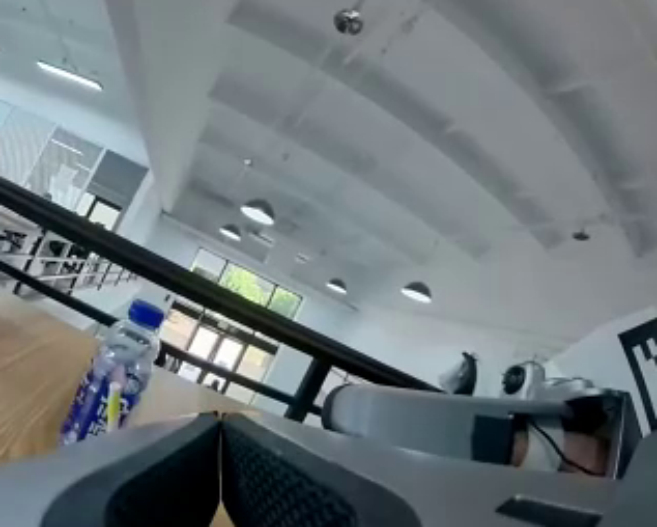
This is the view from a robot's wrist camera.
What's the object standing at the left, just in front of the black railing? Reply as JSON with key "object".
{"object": "plastic bottle"}
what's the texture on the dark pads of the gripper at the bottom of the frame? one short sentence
The dark pad has a bumpy, grid-like texture.
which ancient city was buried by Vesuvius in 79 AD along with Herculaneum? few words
Pompeii
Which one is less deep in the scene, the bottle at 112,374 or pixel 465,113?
bottle at 112,374
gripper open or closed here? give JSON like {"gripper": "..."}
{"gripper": "closed"}
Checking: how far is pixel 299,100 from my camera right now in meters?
3.99
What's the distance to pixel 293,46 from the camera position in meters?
3.22
